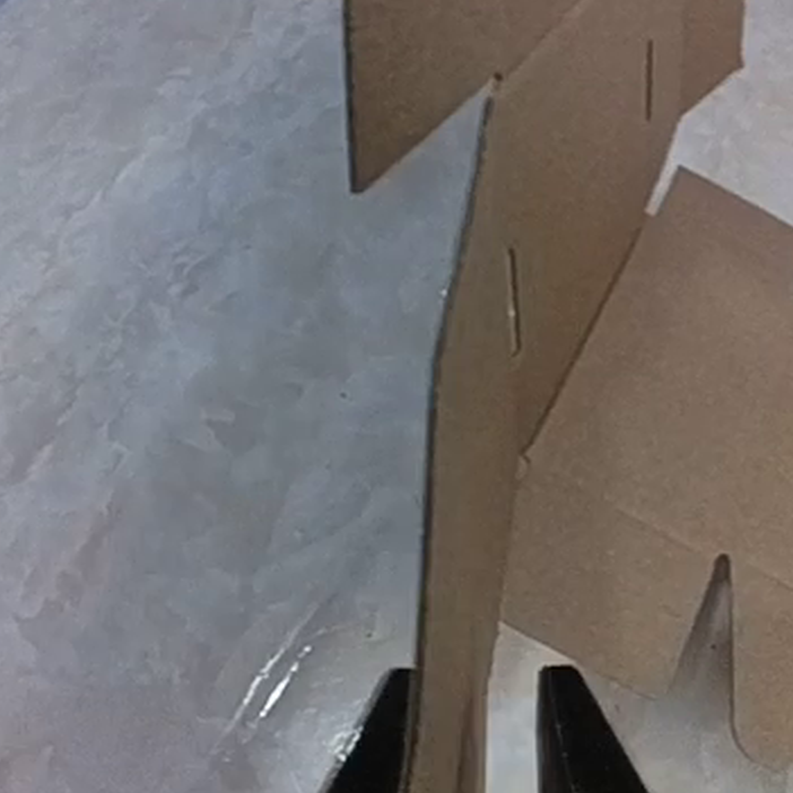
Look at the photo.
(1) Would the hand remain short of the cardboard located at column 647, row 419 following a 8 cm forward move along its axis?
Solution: Yes
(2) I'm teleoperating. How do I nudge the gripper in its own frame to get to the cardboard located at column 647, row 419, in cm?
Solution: 5.8 right, 6.4 down, 15.6 forward
